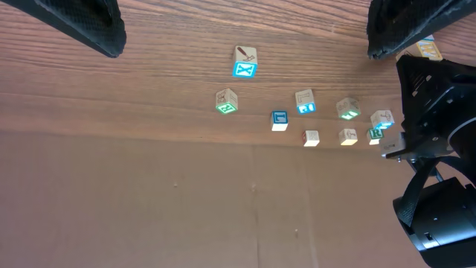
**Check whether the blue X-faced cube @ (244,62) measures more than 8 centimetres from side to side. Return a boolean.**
false

